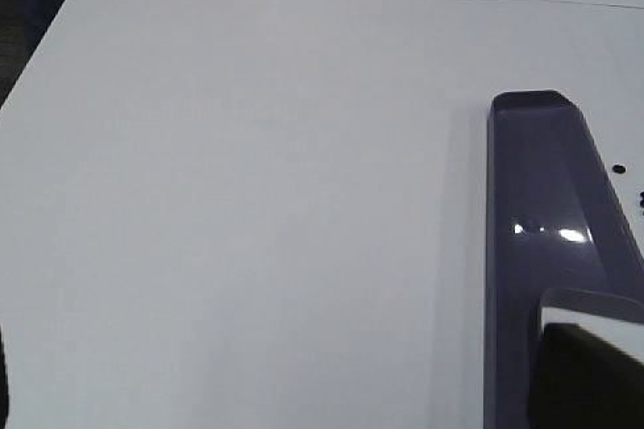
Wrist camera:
In gripper-forward terms, how far away is the dustpan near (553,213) from the tips?
A) 31.2 cm B) 68.6 cm C) 14.2 cm
A)
Left or right: which way must the jaws travel to line up with the dustpan?
A) left B) right
B)
